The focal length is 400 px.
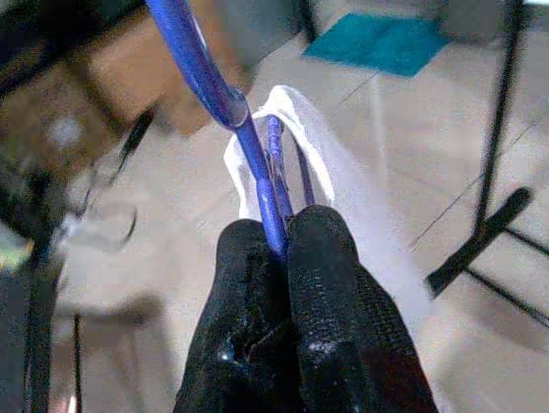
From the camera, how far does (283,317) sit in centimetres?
6.9

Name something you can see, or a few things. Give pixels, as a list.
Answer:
- purple hanger [203,76]

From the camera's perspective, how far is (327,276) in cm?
6.6

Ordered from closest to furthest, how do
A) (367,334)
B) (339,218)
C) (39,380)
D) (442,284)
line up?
(367,334) < (339,218) < (39,380) < (442,284)

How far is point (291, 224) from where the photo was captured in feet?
0.277

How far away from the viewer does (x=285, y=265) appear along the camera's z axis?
0.076 m

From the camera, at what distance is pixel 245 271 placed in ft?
0.238

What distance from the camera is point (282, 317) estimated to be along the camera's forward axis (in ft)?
0.226

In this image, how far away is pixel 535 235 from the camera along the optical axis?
927 mm

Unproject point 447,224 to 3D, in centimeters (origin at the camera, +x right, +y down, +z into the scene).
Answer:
(42.9, 4.4, 100.0)

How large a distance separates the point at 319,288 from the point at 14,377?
815mm

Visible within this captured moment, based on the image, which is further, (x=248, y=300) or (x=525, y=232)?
(x=525, y=232)

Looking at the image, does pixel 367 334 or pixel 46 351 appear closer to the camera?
pixel 367 334

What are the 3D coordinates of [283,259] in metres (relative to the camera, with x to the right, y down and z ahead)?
(0.002, 0.010, 0.078)

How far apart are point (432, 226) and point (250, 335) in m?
1.027

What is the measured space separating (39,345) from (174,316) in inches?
14.61

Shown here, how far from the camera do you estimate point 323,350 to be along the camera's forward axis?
0.057m

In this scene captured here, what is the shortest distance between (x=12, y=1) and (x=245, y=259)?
1.242 meters
